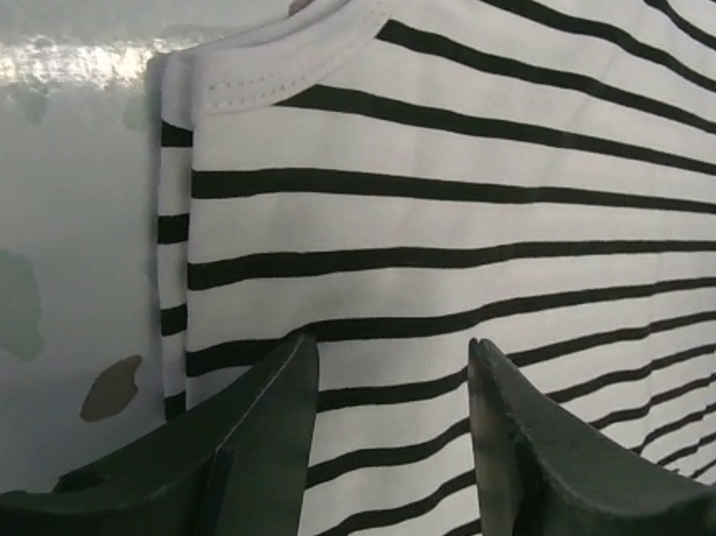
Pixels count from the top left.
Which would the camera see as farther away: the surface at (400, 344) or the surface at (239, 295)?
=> the surface at (400, 344)
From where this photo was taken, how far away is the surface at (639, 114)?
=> approx. 23.7 centimeters
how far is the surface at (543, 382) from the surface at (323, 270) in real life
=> approx. 11.3 centimeters
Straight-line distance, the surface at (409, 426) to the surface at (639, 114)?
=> approx. 15.0 centimeters
